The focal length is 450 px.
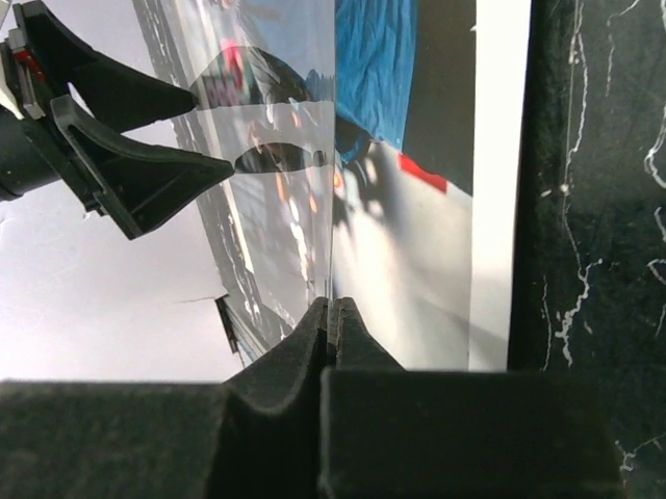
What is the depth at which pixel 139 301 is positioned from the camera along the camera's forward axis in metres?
0.616

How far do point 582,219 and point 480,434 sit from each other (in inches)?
3.44

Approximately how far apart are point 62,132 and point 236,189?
0.133 meters

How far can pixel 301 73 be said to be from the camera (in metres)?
0.192

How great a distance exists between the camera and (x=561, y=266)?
11.0cm

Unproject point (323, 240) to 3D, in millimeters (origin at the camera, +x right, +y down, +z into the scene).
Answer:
(-5, -5, 233)

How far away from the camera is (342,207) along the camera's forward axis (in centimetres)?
19.9

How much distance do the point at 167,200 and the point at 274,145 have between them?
103 millimetres

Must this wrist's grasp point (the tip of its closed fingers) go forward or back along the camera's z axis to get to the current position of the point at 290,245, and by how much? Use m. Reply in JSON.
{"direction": "forward", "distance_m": 0.133}

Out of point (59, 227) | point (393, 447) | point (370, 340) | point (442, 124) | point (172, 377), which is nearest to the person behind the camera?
point (393, 447)

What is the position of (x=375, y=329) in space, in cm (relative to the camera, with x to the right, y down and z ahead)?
(2.0, 3.7, 21.1)

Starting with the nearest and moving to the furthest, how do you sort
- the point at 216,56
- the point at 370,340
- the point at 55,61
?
1. the point at 370,340
2. the point at 216,56
3. the point at 55,61

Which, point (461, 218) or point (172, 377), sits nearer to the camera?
point (461, 218)

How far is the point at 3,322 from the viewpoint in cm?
54.7

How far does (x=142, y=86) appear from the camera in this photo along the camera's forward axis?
0.348 meters

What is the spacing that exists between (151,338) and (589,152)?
64.2cm

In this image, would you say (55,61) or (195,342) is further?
(195,342)

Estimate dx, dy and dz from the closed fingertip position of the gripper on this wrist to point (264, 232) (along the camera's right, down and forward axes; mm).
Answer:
(-48, -31, 174)

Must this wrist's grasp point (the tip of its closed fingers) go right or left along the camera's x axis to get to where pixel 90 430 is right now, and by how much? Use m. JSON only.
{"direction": "left", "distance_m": 0.016}

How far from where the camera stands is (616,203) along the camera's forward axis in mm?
92

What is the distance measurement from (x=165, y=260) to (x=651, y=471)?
0.591 metres

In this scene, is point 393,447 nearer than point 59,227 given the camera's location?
Yes

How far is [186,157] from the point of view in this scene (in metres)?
0.303

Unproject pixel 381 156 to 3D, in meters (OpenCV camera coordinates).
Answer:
(0.017, -0.033, 0.158)

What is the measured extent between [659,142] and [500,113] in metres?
0.034

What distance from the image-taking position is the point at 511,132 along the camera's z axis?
0.104 meters

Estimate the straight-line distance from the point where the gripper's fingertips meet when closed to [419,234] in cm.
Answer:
3.9
